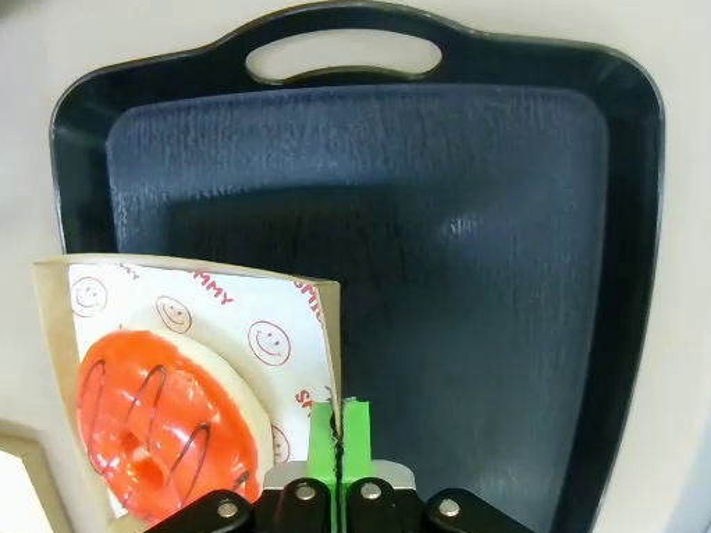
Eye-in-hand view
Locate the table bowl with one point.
I can't find the table bowl in this picture.
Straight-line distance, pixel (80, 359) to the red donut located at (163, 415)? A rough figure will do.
Just about 53mm.
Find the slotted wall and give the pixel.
I don't see the slotted wall anywhere in the frame.
